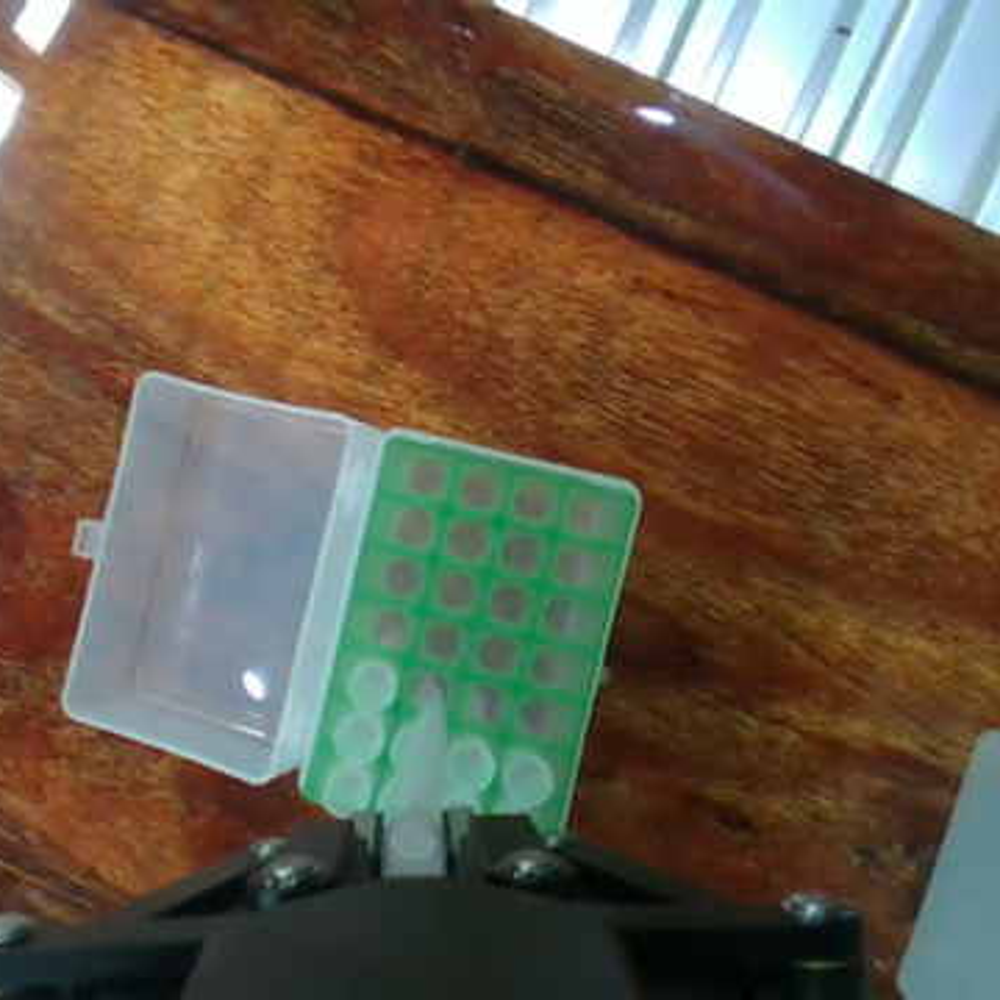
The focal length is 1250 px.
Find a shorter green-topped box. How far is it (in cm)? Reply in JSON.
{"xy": [348, 568], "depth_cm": 41.0}
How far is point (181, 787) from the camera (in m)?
0.542
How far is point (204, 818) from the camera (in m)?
0.542
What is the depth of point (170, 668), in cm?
49.1
